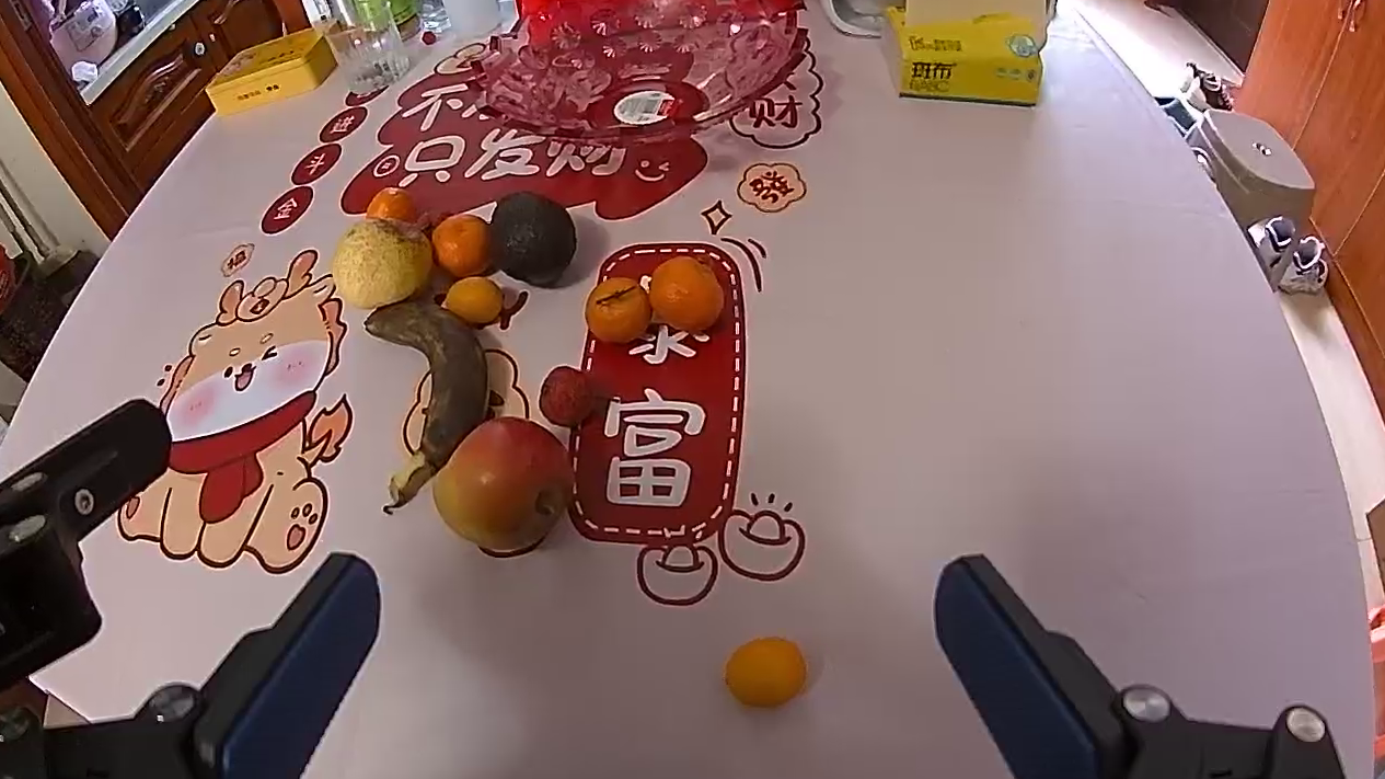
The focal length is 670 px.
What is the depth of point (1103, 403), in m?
0.337
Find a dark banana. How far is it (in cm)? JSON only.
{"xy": [447, 384], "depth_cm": 36.9}
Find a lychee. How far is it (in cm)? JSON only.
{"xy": [568, 396], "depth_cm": 35.8}
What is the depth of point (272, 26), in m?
1.629
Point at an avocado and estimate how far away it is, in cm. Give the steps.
Pixel: (533, 238)
Edges: (518, 279), (545, 196)
Size in the image = sqrt((545 - 518)^2 + (279 - 196)^2) = 87 px
Physical size ≈ 5.7 cm
Depth = focal length * physical size / size in the image = 670 * 5.7 / 87 = 43.9 cm
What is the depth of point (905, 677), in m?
0.272
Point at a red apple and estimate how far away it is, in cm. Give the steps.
Pixel: (503, 484)
Edges: (464, 540), (548, 433)
Size in the image = sqrt((548 - 464)^2 + (540 - 433)^2) = 136 px
Physical size ≈ 6.5 cm
Depth = focal length * physical size / size in the image = 670 * 6.5 / 136 = 32.0 cm
